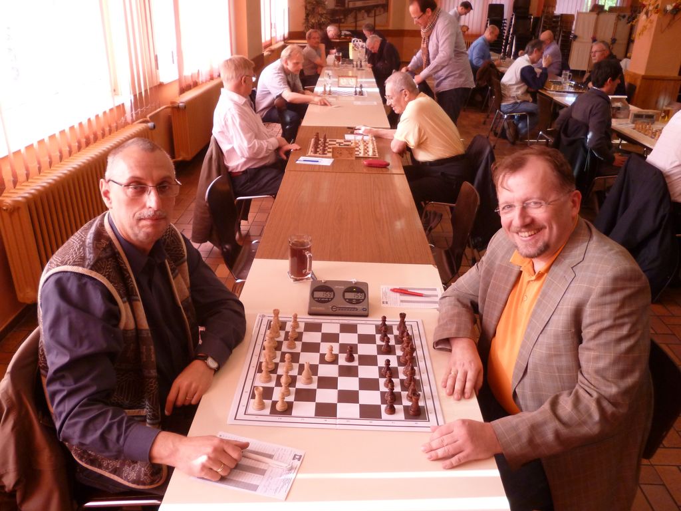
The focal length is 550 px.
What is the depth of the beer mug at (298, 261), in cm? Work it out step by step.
Edge pixels: (300, 235), (299, 281)
Real size ≈ 16.8 cm
Apparent size = √((300 − 299)² + (281 − 235)²) = 46 px
Distance = focal length × real size ÷ apparent size = 550 × 16.8 ÷ 46 = 200.9 cm
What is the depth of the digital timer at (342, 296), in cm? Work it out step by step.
Edge pixels: (309, 297), (368, 299)
Real size ≈ 19.6 cm
Apparent size = √((368 − 309)² + (299 − 297)²) = 59 px
Distance = focal length × real size ÷ apparent size = 550 × 19.6 ÷ 59 = 182.7 cm
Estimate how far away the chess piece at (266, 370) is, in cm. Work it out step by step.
Edge pixels: (267, 361), (263, 383)
Real size ≈ 5.9 cm
Apparent size = √((267 − 263)² + (383 − 361)²) = 22 px
Distance = focal length × real size ÷ apparent size = 550 × 5.9 ÷ 22 = 147.5 cm
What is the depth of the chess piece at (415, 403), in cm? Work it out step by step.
Edge pixels: (415, 391), (415, 416)
Real size ≈ 6.2 cm
Apparent size = 416 − 391 = 25 px
Distance = focal length × real size ÷ apparent size = 550 × 6.2 ÷ 25 = 136.4 cm
